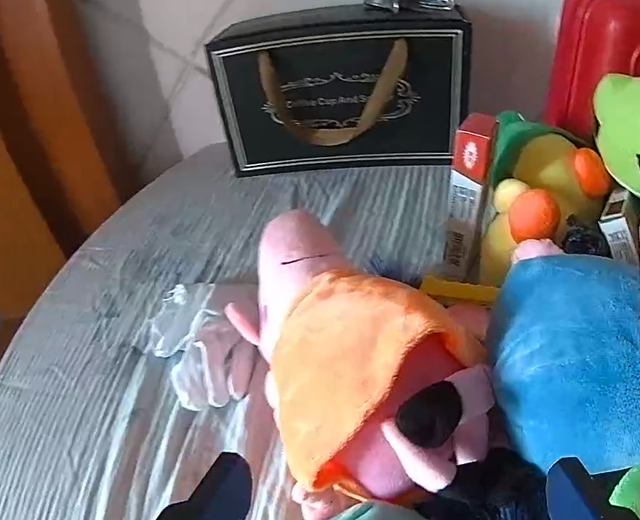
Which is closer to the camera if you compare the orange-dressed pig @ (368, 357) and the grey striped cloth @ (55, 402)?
Should be the orange-dressed pig.

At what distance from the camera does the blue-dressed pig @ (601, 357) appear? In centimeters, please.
14.0 cm from the camera.

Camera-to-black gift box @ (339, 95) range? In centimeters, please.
I'd say 44.9 cm.

